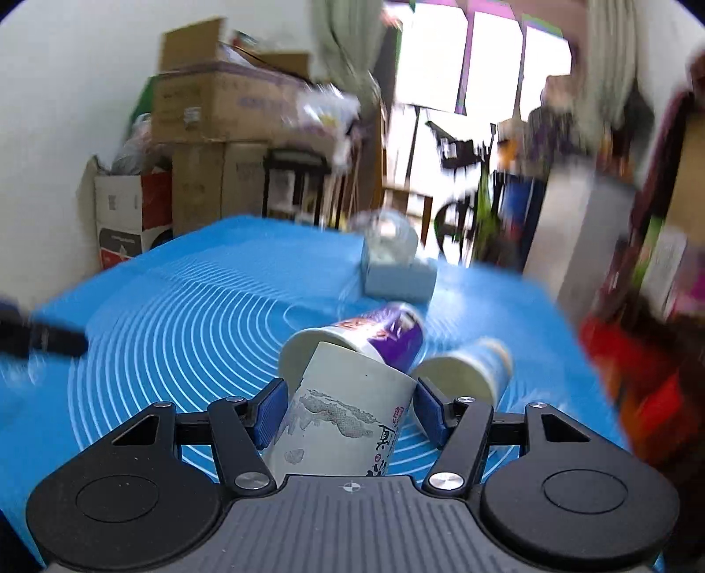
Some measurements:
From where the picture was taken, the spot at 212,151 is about 788 millimeters away.
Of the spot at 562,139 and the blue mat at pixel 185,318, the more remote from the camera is the spot at 562,139.
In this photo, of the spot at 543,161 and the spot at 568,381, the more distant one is the spot at 543,161.
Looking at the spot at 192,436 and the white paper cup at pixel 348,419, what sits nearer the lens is the spot at 192,436.
